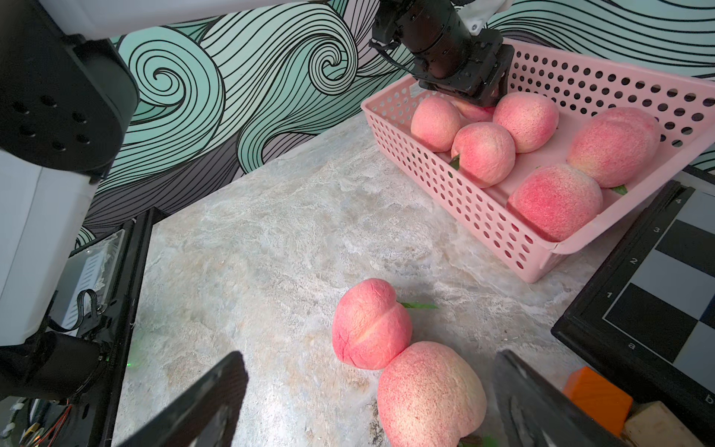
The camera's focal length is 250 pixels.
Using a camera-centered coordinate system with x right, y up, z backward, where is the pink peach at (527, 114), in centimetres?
20.5, 12.5, -31.4

